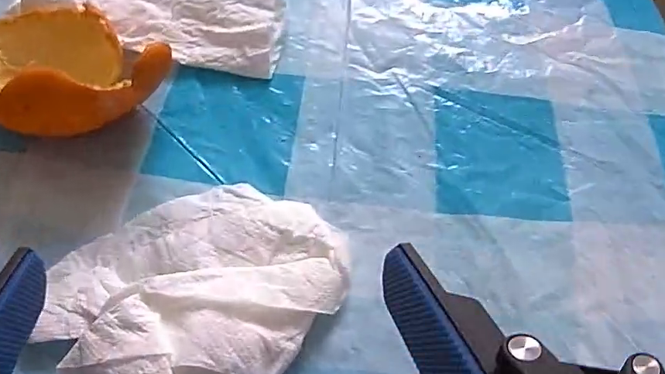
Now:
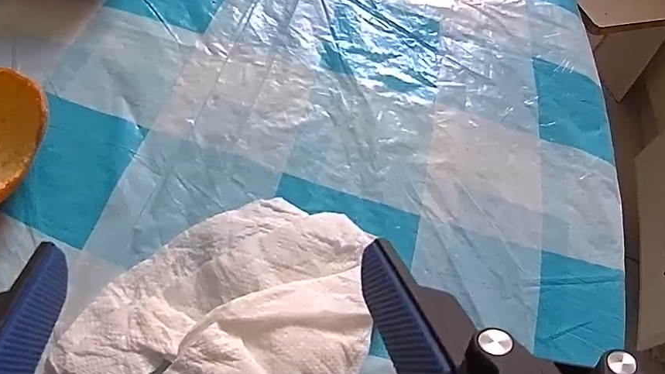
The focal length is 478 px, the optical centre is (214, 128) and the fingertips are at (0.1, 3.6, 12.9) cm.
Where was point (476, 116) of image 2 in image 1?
[612, 223]
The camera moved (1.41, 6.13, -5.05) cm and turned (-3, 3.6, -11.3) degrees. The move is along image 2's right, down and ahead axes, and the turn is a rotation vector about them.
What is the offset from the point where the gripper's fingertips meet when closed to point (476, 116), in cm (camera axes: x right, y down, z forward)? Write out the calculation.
In image 1: (612, 223)
Lens distortion: too large to triangulate
Depth by eye ≈ 18.9 cm
Right of the camera ≈ 11.6 cm
Down from the camera ≈ -0.5 cm
Offset = (right, down, depth) − fingertips = (11.6, -0.5, 18.9) − (0.1, 3.6, 12.9) = (11.5, -4.1, 6.0) cm
Would the fingertips close on that exact spot? no
